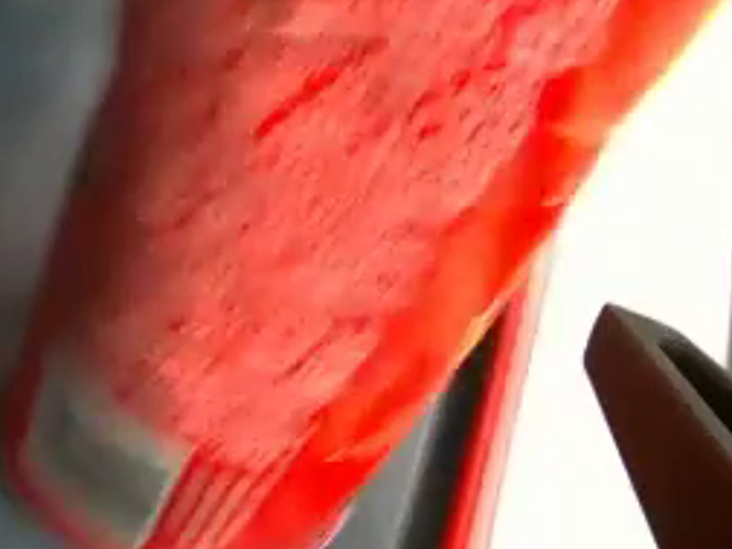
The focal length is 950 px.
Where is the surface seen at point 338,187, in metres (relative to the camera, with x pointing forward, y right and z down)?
(0.101, -0.003, -0.009)

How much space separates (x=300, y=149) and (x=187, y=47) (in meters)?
0.015

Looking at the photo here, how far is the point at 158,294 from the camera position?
11.0cm

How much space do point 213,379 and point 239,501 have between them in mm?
22

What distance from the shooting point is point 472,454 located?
0.653 ft

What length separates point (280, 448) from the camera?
12.2 centimetres

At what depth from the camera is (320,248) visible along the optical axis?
10.5 centimetres

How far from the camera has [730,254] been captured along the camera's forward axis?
52.3cm

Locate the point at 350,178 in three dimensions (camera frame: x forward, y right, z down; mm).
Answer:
(100, -2, -10)

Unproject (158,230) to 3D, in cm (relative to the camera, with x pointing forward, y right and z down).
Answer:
(10.7, -2.4, -0.5)

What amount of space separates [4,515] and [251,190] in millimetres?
89

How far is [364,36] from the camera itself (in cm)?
9.1

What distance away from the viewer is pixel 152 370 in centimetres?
11.6

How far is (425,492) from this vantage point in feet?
0.618

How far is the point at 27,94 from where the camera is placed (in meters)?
0.228
